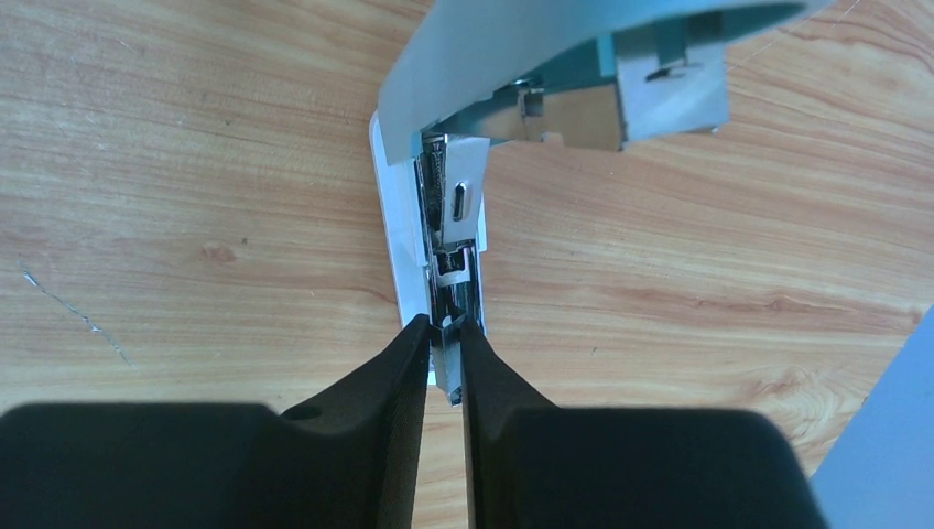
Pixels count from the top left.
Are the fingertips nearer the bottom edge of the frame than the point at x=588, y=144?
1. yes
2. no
1.
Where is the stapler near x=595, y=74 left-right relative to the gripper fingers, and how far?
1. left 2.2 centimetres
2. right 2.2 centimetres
2.
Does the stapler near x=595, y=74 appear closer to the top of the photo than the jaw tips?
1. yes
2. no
1.
